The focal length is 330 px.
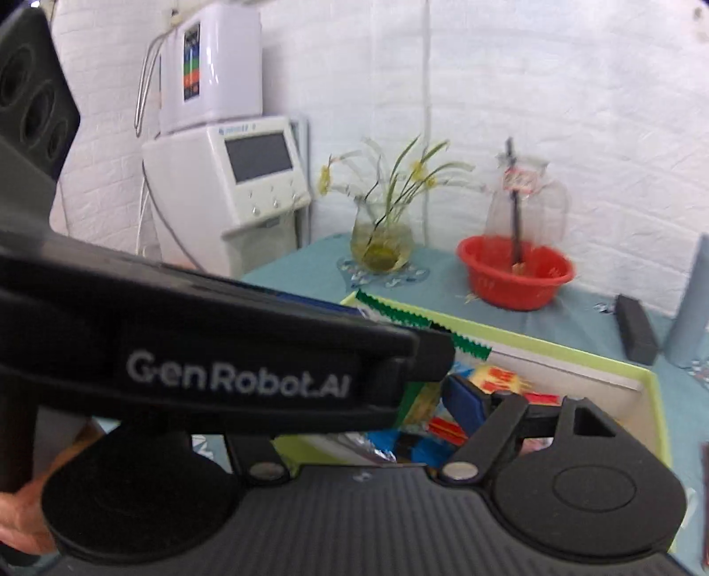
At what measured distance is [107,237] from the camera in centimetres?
77.4

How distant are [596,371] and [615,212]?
36.6cm

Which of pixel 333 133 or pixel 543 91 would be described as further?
pixel 333 133

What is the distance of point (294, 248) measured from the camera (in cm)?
82.4

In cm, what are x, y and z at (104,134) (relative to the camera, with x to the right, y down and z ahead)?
(-75.3, -46.4, 65.0)

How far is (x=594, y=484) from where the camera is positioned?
0.043m

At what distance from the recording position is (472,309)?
0.450 meters

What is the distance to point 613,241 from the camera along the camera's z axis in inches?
17.24

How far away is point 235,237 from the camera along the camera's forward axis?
2.151 feet

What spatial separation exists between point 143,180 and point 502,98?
3.246 feet

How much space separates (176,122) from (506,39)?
0.719 m

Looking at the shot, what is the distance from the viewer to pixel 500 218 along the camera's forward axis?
47.3 cm

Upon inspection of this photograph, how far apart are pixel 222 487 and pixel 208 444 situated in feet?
0.829

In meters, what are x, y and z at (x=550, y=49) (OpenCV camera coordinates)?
(0.302, -0.398, 0.361)

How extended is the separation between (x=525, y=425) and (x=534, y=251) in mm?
454

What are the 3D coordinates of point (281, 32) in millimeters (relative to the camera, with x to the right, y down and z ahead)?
(-205, -644, 608)

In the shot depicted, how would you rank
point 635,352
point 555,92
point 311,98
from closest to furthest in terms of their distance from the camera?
point 635,352
point 555,92
point 311,98

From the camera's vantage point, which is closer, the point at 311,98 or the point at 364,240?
the point at 364,240

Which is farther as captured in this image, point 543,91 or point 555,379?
point 543,91

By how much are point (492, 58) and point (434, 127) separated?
177mm

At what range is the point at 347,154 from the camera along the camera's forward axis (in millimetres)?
662

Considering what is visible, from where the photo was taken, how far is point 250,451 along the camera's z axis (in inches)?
2.40

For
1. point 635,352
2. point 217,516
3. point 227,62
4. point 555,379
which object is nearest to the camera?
point 217,516
